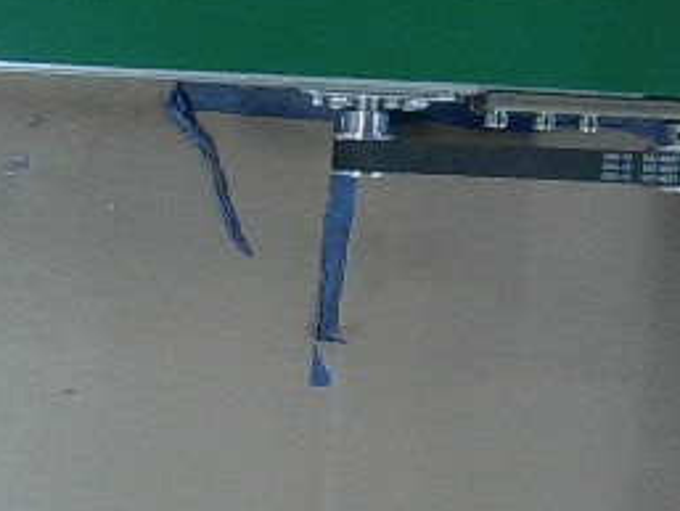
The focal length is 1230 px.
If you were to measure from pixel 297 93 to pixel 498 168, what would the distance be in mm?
87

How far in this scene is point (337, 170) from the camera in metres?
0.413

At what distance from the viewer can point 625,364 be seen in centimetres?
46.6

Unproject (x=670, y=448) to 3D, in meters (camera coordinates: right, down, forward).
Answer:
(0.124, 0.073, 0.469)

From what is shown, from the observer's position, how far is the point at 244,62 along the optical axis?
0.374 m

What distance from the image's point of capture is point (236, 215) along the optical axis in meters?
0.448

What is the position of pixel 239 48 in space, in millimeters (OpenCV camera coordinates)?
(-30, -62, 375)

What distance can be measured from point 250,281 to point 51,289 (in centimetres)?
7.2

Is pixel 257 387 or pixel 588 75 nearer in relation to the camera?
pixel 588 75

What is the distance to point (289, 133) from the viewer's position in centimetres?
44.8

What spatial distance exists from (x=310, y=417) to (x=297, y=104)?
0.375 ft

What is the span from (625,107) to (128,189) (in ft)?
0.571

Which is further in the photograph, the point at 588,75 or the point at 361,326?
the point at 361,326

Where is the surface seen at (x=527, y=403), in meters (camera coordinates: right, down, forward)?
(0.070, 0.055, 0.463)

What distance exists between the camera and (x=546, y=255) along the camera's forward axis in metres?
0.460

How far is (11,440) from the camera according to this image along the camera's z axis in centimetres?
44.4

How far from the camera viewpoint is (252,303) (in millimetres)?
450

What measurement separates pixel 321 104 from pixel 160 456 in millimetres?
141

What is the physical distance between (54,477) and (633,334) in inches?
8.72

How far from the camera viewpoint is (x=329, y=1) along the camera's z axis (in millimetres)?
377

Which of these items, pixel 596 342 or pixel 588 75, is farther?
pixel 596 342
